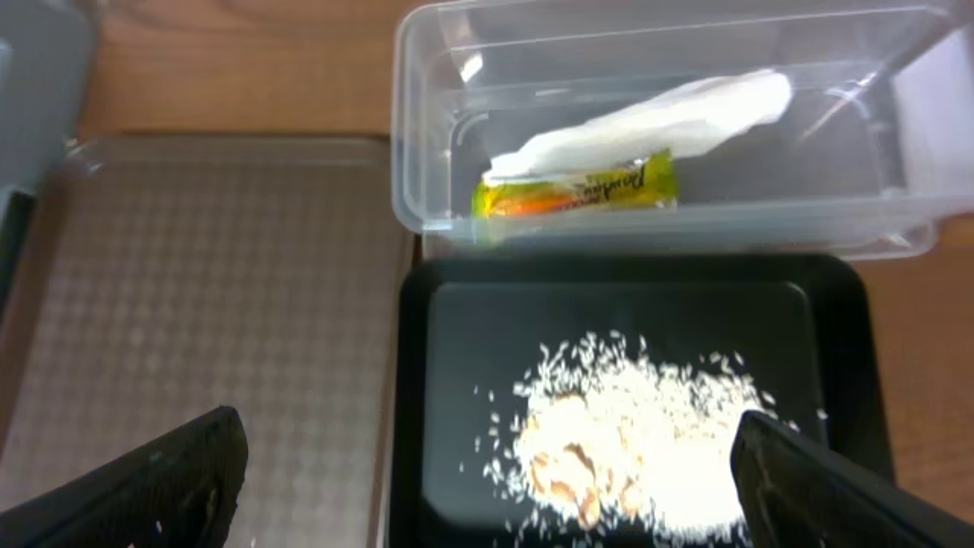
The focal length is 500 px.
**How far is the black tray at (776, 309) from the end effector fingertips?**
~0.289 m

